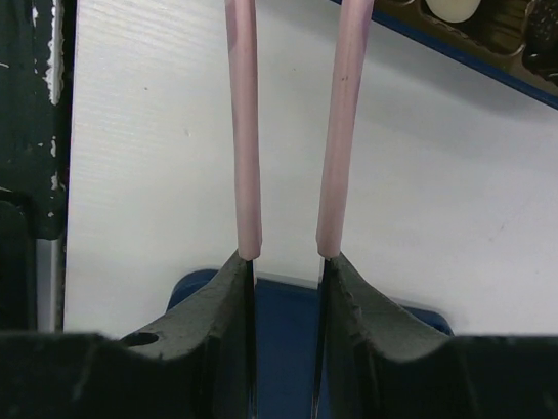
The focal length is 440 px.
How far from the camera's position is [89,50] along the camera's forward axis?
0.628 feet

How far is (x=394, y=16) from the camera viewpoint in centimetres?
13.8

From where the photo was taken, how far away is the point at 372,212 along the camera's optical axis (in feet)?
0.794

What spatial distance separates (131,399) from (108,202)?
20.3cm

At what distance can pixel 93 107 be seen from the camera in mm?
205

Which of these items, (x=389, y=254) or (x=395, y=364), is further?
(x=389, y=254)

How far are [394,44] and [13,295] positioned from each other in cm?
24.2

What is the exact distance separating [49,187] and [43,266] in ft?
0.171

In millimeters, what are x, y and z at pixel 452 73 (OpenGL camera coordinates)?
(81, 64, -203)

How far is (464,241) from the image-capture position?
0.256 metres

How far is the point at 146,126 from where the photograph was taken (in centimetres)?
21.1

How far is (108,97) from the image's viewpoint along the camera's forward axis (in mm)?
203

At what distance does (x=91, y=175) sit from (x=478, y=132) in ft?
0.642

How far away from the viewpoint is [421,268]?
265 millimetres

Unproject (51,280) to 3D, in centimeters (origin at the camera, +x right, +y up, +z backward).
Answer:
(-12.9, -4.0, -25.5)

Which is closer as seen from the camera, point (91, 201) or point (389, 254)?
point (91, 201)

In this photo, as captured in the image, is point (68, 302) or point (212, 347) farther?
point (68, 302)
